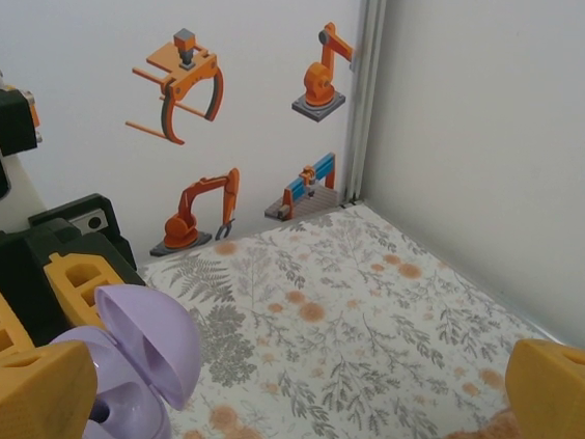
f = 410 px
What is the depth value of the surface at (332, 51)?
77.3cm.
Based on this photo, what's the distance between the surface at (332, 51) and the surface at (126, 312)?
75.2cm.
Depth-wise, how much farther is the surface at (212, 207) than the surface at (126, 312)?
69.6cm.
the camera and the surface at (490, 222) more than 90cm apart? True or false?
False.
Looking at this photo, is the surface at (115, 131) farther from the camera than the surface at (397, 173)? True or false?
False.
